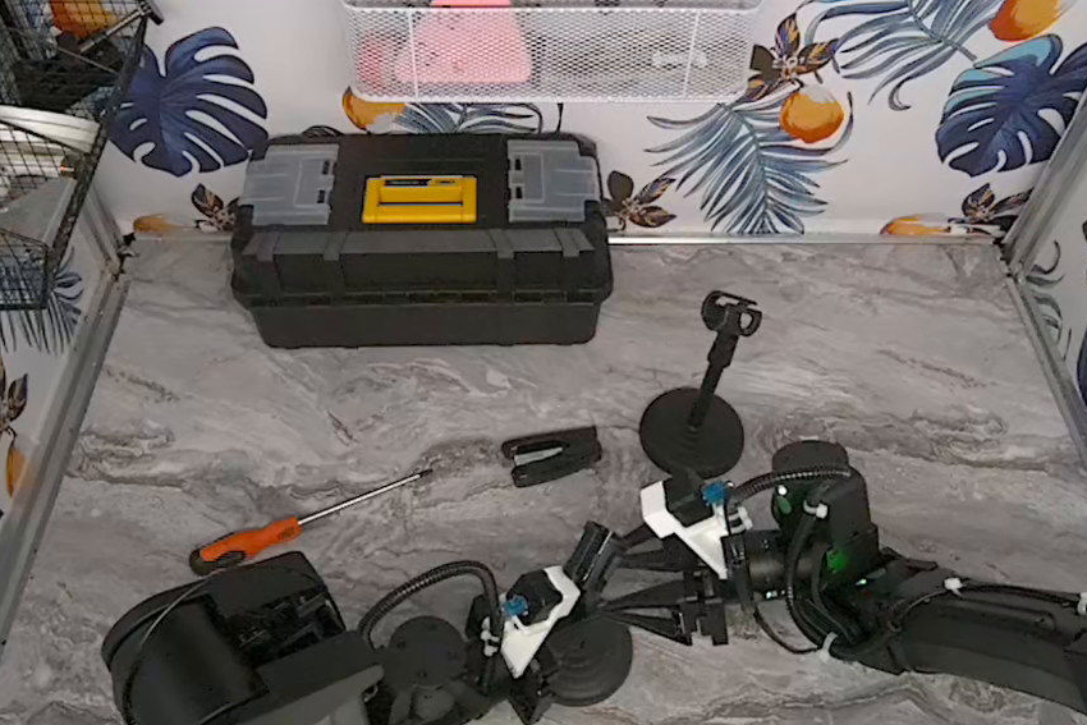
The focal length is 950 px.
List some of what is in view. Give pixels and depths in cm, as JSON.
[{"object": "black stand pole with clip", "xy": [733, 317], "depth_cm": 89.1}, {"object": "orange handled screwdriver", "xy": [226, 545], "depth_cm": 93.9}, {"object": "pink triangular object", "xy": [469, 32], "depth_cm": 91.4}, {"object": "black plastic toolbox", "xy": [342, 238], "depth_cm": 99.9}]
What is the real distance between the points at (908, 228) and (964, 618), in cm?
78.8
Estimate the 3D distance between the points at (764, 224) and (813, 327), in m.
0.188
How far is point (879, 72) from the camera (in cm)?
107.6
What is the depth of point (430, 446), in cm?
104.1
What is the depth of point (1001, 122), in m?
1.138
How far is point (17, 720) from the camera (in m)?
0.859
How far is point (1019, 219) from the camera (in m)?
1.224
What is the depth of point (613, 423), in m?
1.060
